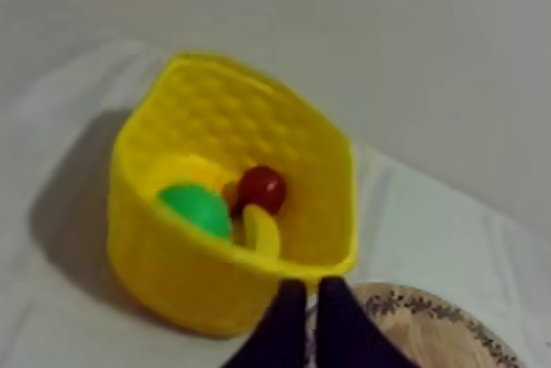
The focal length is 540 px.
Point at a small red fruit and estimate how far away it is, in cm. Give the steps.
Location: (261, 188)
Endpoints: (236, 192), (286, 189)
Size in the image = sqrt((286 - 236)^2 + (192 - 189)^2) = 50 px
Real size ≈ 4.7 cm
Depth = focal length * real size / size in the image = 540 * 4.7 / 50 = 50.8 cm
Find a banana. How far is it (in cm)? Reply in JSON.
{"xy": [261, 233], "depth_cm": 45.8}
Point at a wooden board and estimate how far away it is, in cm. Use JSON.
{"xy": [459, 336], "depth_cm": 50.2}
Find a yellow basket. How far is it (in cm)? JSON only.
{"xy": [182, 277], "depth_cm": 33.8}
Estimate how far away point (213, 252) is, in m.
0.32
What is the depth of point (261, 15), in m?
0.63
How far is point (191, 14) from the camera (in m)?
0.63
